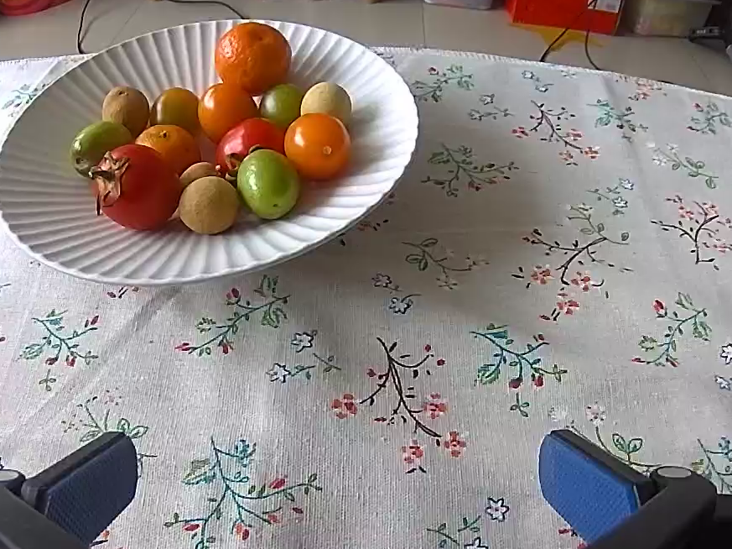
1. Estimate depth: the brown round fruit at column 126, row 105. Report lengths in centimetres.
The camera is 29.6 centimetres from the brown round fruit at column 126, row 105.
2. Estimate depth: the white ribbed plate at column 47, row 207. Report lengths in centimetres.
The camera is 26.0 centimetres from the white ribbed plate at column 47, row 207.
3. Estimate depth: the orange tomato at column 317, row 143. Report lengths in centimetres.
The camera is 26.3 centimetres from the orange tomato at column 317, row 143.
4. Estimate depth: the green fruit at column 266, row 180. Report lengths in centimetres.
The camera is 25.4 centimetres from the green fruit at column 266, row 180.
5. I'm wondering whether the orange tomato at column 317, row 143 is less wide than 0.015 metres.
No.
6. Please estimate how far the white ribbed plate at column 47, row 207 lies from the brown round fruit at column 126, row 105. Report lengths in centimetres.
That's roughly 7.1 centimetres.
